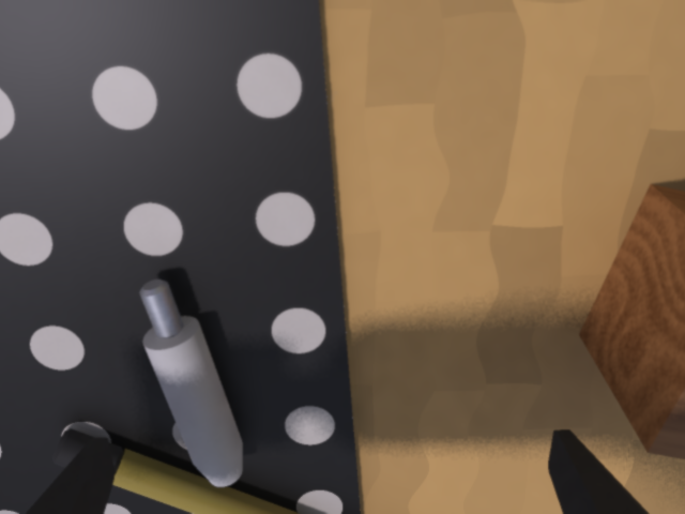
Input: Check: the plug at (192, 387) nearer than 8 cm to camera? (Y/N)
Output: N
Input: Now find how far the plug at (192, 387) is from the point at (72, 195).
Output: 4.3 cm
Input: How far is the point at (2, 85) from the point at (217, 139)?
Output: 3.7 cm
